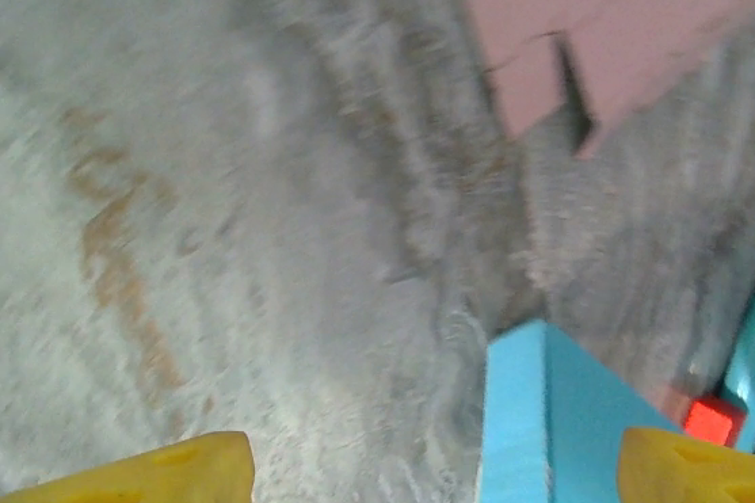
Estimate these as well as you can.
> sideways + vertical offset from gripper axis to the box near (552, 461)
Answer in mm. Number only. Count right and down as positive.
37, 54
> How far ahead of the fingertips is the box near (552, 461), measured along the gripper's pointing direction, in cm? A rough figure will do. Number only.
5
